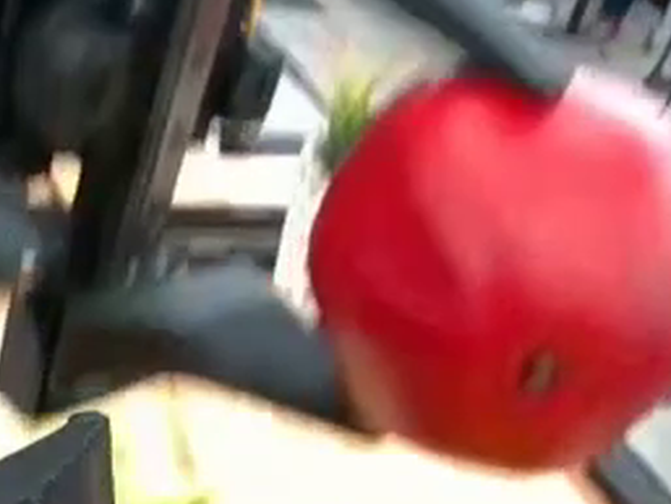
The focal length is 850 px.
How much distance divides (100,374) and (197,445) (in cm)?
27.8

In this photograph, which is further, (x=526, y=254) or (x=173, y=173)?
(x=173, y=173)

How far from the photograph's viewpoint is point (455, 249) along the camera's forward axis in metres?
0.14

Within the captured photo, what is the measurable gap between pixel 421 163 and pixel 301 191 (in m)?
0.39

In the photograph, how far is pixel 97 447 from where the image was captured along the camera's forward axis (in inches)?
3.83

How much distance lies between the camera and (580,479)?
1.708 ft

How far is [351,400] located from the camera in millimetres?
172

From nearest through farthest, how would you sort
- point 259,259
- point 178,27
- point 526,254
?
point 526,254 < point 178,27 < point 259,259

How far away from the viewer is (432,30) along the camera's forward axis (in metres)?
0.16

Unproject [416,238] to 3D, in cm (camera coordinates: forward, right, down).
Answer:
(14.6, 1.4, -0.2)

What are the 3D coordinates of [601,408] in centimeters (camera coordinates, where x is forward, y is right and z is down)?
(14.5, 4.7, 2.7)

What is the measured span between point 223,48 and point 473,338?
104 mm

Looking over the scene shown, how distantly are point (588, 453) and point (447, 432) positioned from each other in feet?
0.09

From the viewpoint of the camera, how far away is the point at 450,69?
0.16 m

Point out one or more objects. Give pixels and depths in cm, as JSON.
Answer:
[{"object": "held apple", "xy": [513, 299], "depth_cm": 14.0}]

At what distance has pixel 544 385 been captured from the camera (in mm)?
143

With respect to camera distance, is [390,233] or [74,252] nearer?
[390,233]

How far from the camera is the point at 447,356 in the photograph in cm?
14.5
